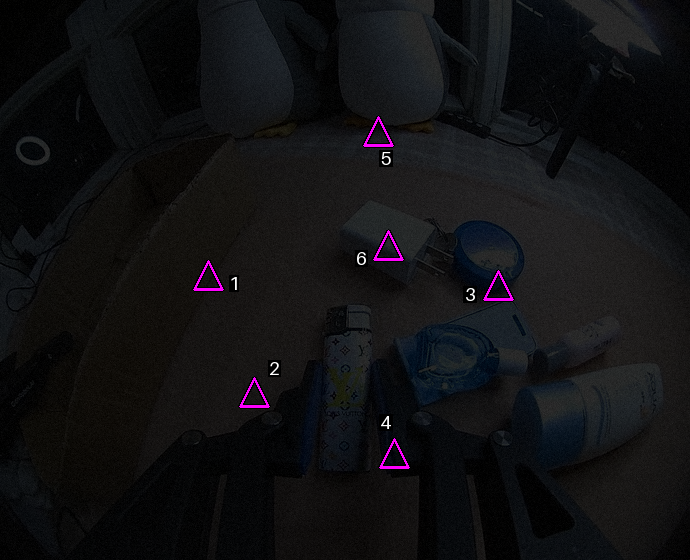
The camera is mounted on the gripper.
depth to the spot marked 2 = 5.1 inches
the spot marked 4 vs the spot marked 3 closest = the spot marked 4
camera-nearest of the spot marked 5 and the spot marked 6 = the spot marked 6
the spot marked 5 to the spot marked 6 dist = 8.0 inches
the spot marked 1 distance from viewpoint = 6.3 inches
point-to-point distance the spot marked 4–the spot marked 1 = 6.0 inches
